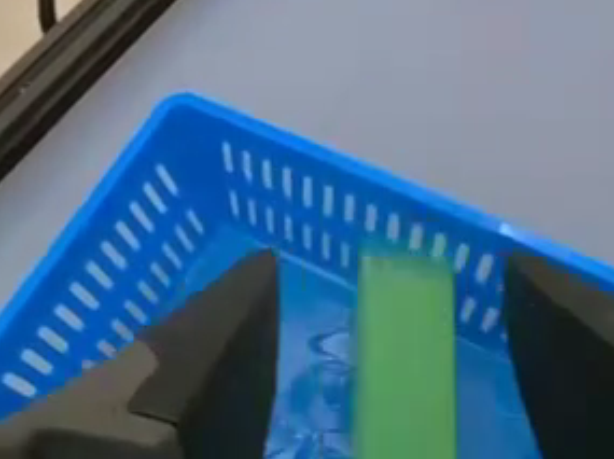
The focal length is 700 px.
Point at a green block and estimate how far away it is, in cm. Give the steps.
Pixel: (403, 388)
Endpoints: (354, 399), (455, 399)
Apparent size = 455 − 354 = 101 px
True size ≈ 2.7 cm
Depth = focal length × true size ÷ apparent size = 700 × 2.7 ÷ 101 = 18.7 cm
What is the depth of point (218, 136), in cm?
21.3
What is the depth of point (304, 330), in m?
0.227
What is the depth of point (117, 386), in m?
0.065
